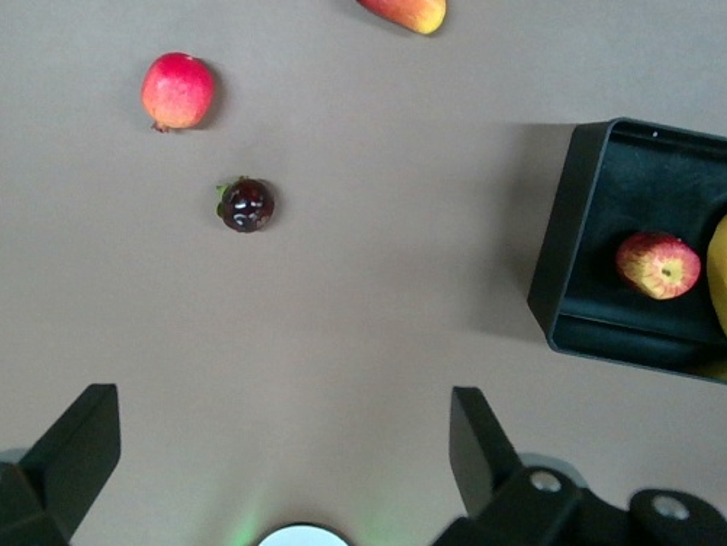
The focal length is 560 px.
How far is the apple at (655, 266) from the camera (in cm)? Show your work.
True size ≈ 6.8 cm
Endpoints: (638, 289), (678, 238)
Size in pixels = sqrt((678 - 638)^2 + (289 - 238)^2) = 65 px
Distance from the camera = focal length * true size / size in pixels = 560 * 6.8 / 65 = 58.6 cm
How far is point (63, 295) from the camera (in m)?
0.697
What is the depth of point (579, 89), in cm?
62.1
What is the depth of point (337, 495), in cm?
73.0
